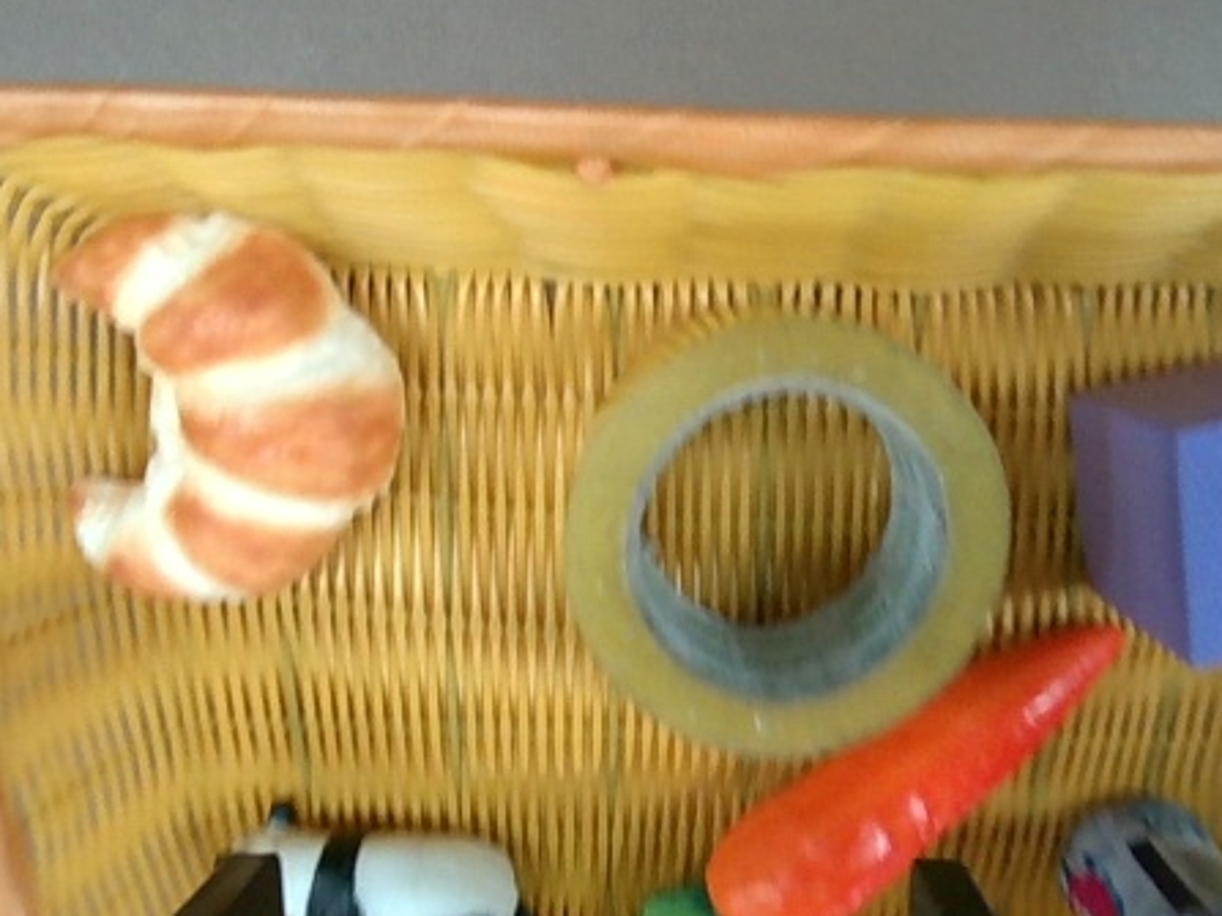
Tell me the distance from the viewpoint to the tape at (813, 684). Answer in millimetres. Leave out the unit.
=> 281
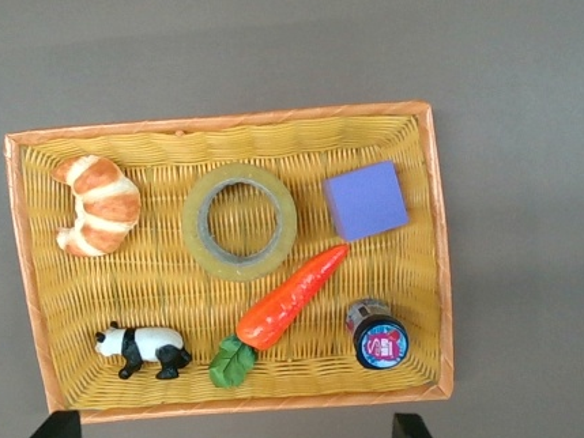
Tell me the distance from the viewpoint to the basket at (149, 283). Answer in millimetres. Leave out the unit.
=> 556
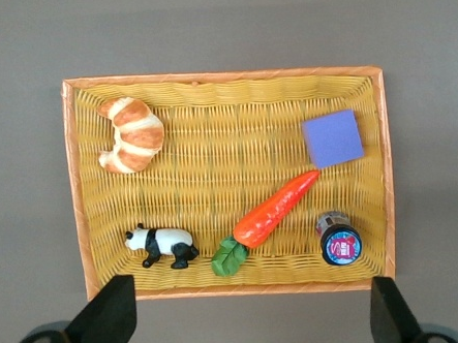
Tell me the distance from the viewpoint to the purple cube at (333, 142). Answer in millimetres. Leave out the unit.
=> 493
